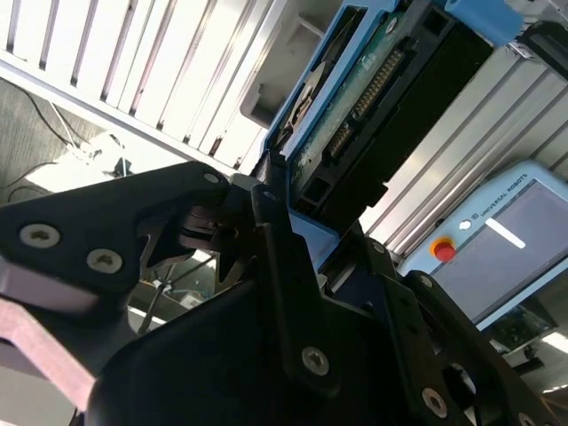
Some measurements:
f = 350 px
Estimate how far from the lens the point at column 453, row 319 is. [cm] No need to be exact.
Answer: 11 centimeters
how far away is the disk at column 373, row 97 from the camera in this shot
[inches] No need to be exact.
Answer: 5 inches
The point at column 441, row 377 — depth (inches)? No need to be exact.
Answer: 3 inches
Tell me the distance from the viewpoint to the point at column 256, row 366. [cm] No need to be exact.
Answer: 7 centimeters
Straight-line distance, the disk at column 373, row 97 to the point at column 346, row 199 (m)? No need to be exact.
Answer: 0.04 meters
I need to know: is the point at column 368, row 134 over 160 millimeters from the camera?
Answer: no
